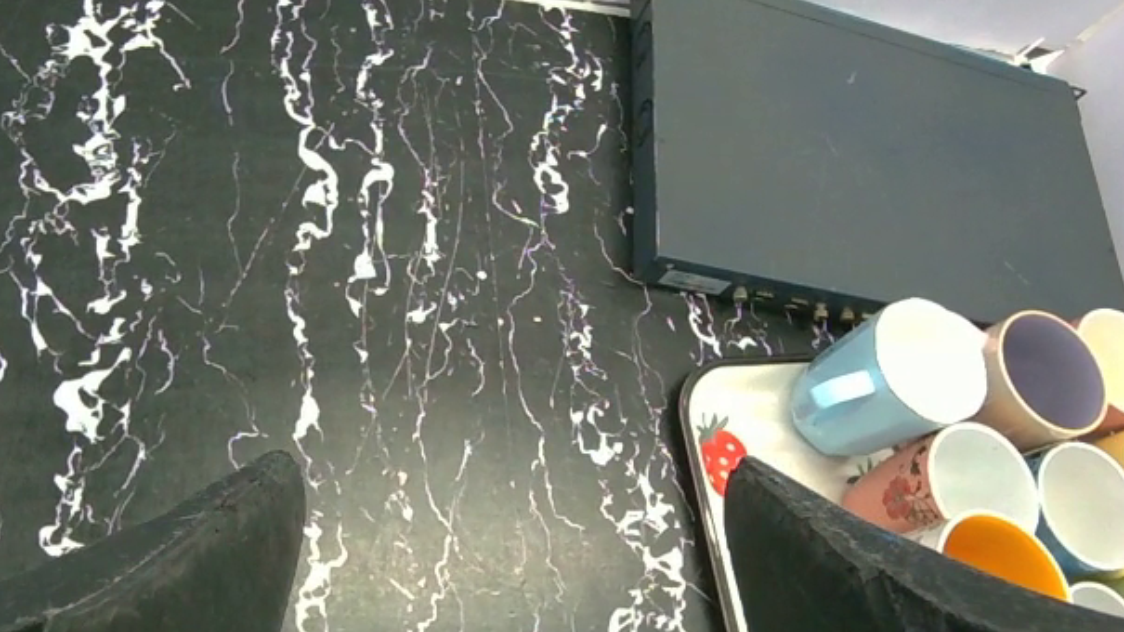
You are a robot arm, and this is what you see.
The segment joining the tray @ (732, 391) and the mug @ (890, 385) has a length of five inches.
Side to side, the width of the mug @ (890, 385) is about three inches.
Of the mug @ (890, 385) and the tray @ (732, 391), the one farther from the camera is the tray.
